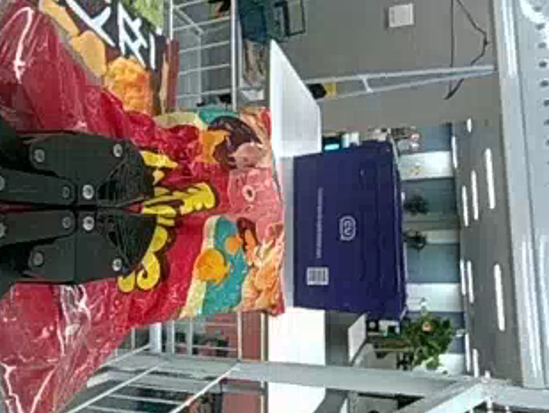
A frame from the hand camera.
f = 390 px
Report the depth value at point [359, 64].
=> Approx. 209.4 cm
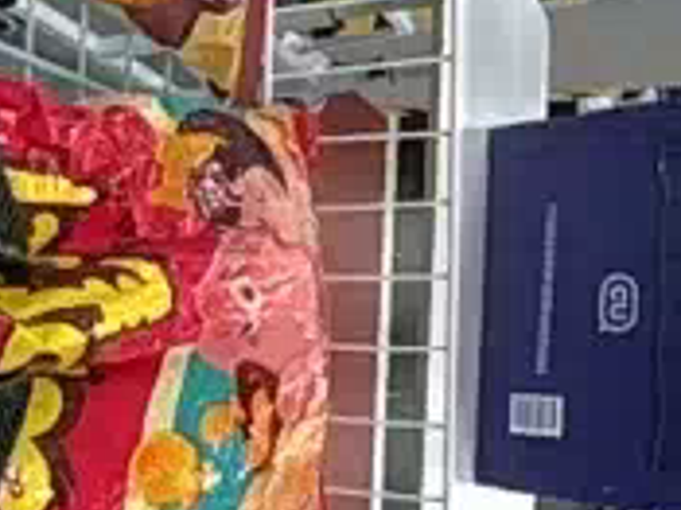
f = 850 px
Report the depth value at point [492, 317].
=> Approx. 115.6 cm
